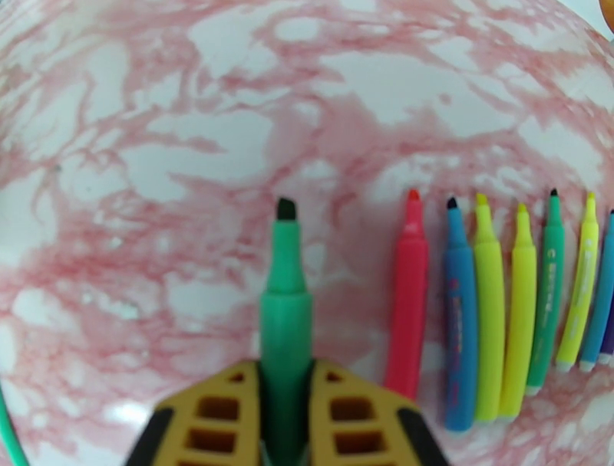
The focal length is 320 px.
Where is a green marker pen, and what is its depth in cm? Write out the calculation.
Location: (286, 301)
Endpoints: (260, 331), (311, 331)
Size in the image = 311 − 260 = 51 px
Actual size ≈ 1.3 cm
Depth = focal length × actual size / size in the image = 320 × 1.3 / 51 = 8.2 cm
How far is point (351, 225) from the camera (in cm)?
15.1
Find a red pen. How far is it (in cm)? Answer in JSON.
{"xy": [404, 356], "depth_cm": 12.8}
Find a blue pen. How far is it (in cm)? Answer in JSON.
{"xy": [461, 300], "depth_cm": 12.9}
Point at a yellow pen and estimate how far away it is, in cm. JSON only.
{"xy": [521, 329], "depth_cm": 12.3}
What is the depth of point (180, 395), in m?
0.067
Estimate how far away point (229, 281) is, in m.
0.147
